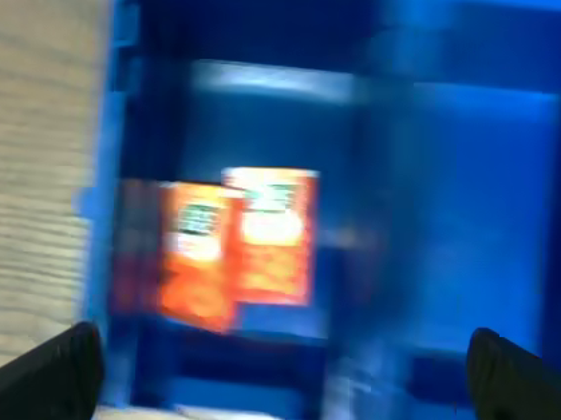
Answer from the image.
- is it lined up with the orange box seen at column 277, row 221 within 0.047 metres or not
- yes
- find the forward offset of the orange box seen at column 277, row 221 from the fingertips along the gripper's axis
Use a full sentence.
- The approach depth from the fingertips to the orange box seen at column 277, row 221 is about 9.1 centimetres.
